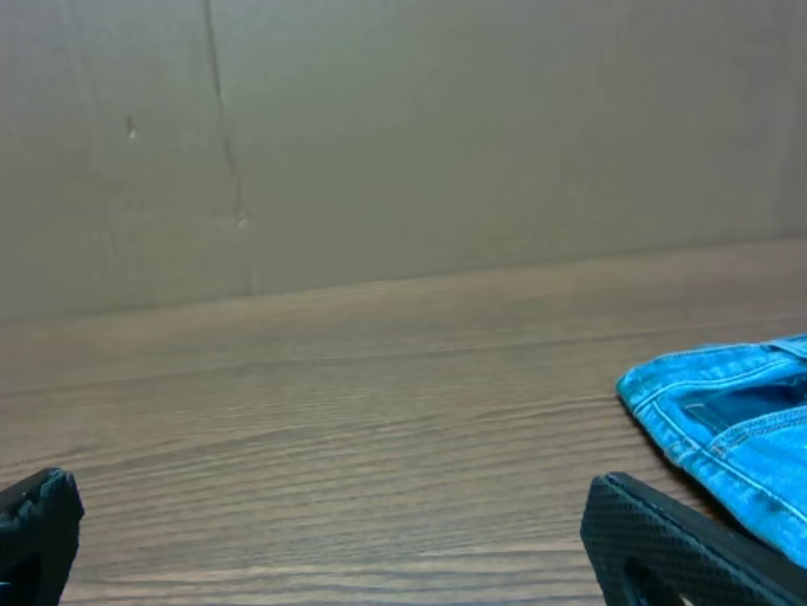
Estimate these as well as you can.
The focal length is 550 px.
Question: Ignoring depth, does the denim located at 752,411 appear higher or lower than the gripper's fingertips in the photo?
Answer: Higher.

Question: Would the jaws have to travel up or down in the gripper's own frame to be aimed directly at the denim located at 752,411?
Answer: Down.

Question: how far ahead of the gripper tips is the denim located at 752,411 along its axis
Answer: 0.20 m.

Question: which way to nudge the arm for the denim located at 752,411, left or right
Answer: Right.

